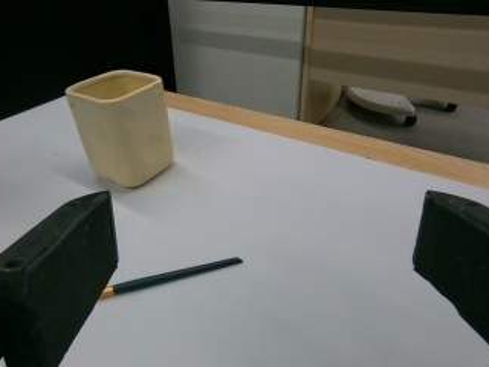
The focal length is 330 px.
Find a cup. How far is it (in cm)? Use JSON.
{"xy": [116, 104], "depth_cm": 31.7}
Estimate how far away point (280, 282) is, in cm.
26.9
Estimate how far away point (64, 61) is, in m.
1.165
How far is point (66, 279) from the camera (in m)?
0.069
